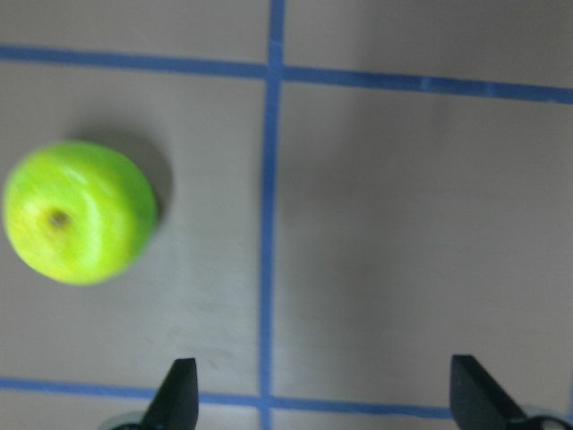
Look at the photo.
Tell me the sideways distance I'd have to cover to line up with the green apple at (x=81, y=206).
A. right 5.1 inches
B. left 5.1 inches
Answer:
B
Work out whether, in its camera frame, the gripper shifts up or down to point straight at the green apple at (x=81, y=206).
A. up
B. down
Answer:
A
How far away along the pointing direction is the green apple at (x=81, y=206) from the gripper fingertips?
A. 3.1 inches
B. 12.8 inches
C. 6.3 inches
D. 1.6 inches
Answer:
A
